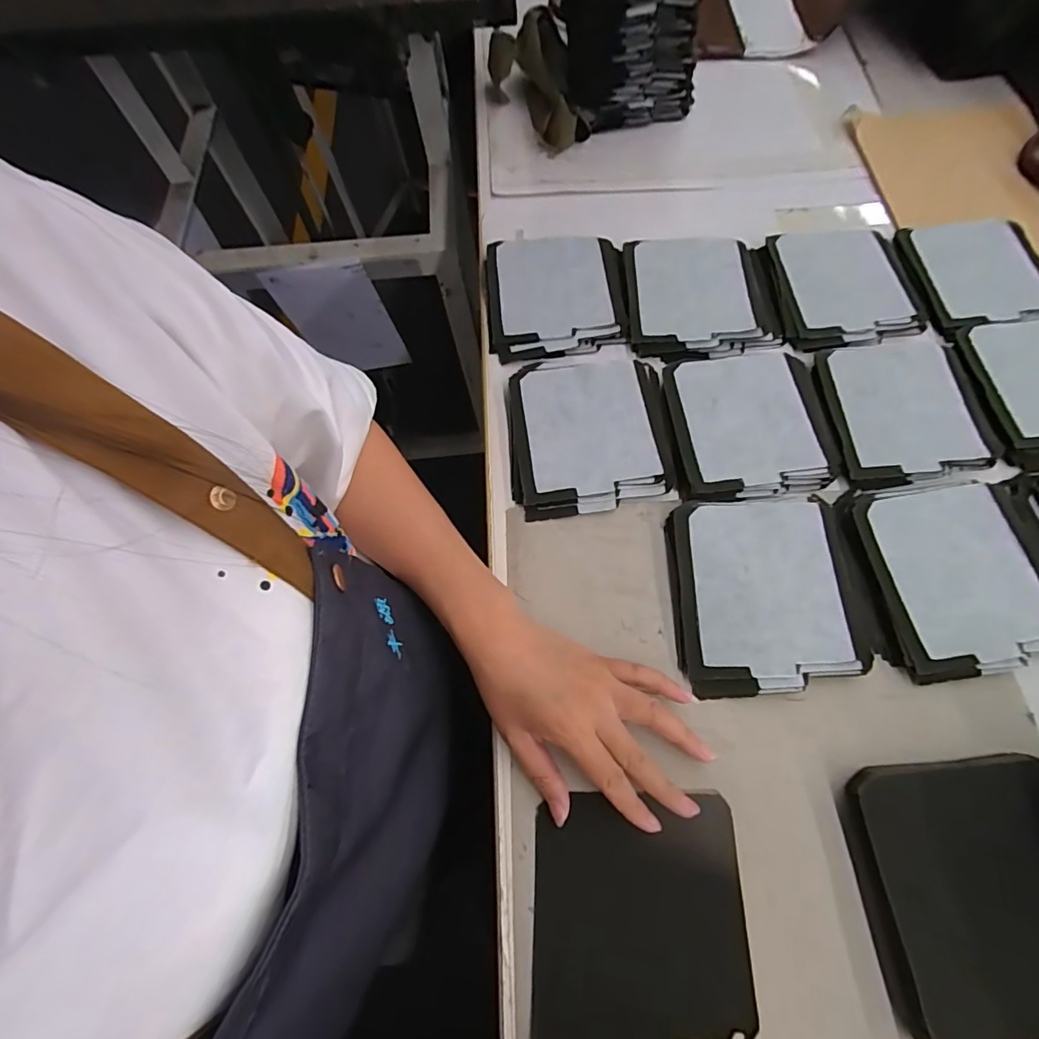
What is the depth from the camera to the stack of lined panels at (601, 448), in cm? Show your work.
Edges: (509, 436), (669, 436)
True span across the view ≈ 14.1 cm
Span in the image = 669 - 509 = 160 px
Focal length ≈ 510 px
Distance from the camera = focal length * true span / span in the image = 510 * 14.1 / 160 = 44.9 cm
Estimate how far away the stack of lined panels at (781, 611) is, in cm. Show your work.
Edges: (671, 598), (863, 599)
True span across the view ≈ 14.8 cm
Span in the image = sqrt((863 - 671)^2 + (599 - 598)^2) = 192 px
Distance from the camera = focal length * true span / span in the image = 510 * 14.8 / 192 = 39.3 cm
